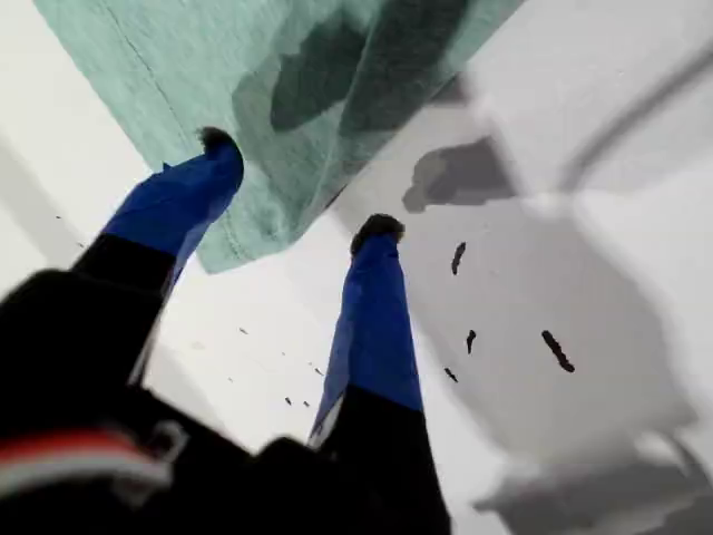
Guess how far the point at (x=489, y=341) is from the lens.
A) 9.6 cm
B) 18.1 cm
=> B
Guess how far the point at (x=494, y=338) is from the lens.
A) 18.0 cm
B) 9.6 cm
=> A
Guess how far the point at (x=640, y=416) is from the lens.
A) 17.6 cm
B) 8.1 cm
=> A
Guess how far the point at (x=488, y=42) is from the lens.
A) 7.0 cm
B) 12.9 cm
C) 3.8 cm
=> B
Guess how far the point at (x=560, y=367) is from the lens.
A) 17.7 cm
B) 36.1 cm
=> A
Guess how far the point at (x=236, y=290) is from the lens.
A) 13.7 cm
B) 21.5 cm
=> B
